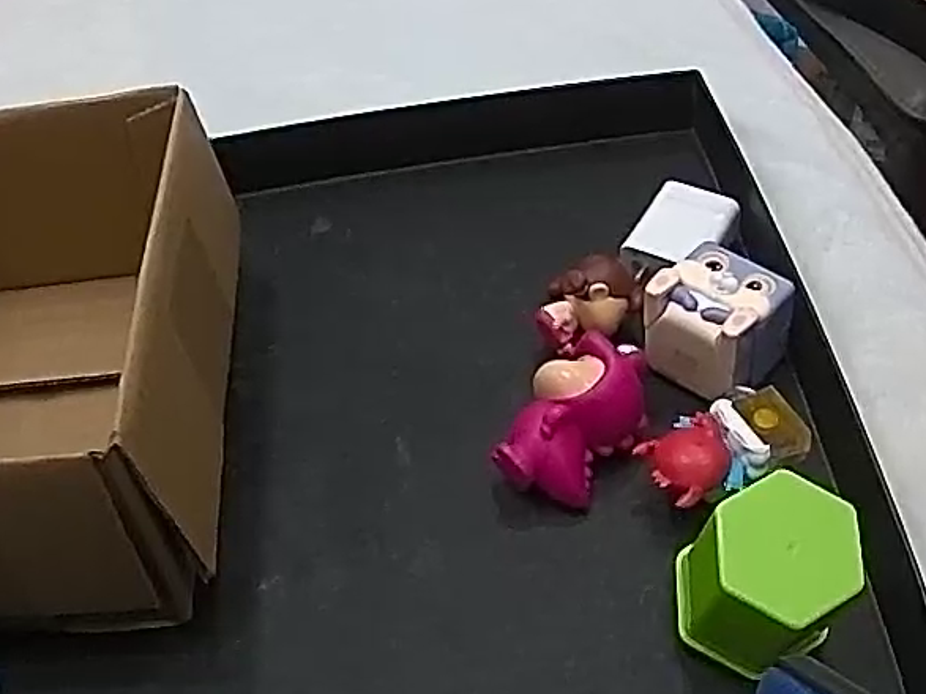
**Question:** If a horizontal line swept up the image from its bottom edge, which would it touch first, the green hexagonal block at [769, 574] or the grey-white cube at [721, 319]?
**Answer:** the green hexagonal block

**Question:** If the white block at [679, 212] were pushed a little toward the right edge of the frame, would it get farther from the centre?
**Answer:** yes

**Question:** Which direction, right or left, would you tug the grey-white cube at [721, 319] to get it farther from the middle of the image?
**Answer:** right

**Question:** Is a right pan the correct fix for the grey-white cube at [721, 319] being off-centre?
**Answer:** yes

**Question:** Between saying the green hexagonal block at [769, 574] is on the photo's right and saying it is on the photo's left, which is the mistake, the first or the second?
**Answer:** the second

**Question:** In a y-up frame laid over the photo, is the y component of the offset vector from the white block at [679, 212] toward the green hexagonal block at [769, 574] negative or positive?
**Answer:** negative

